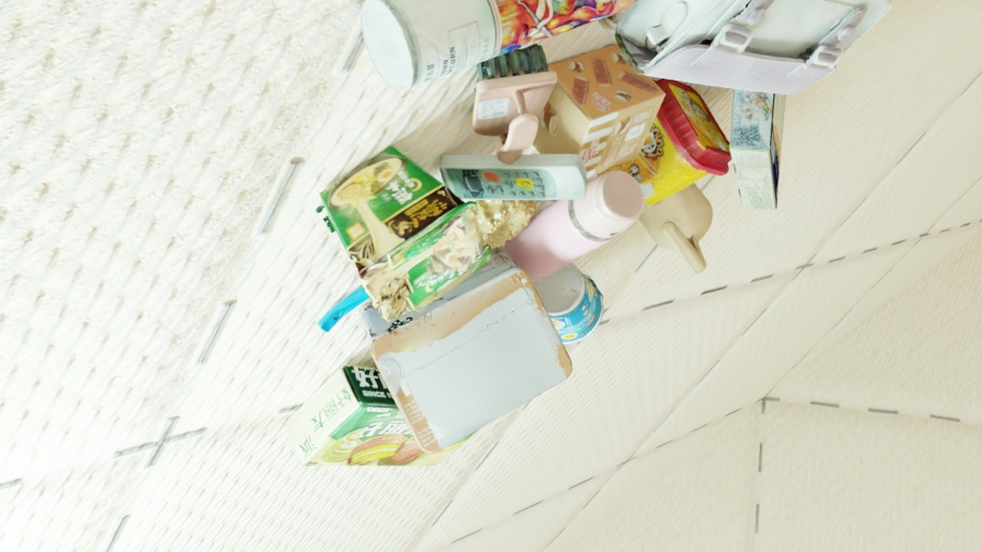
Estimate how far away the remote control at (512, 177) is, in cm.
92.5
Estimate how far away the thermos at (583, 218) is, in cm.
104.9
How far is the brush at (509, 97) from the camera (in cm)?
83.4
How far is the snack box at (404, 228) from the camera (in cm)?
86.2
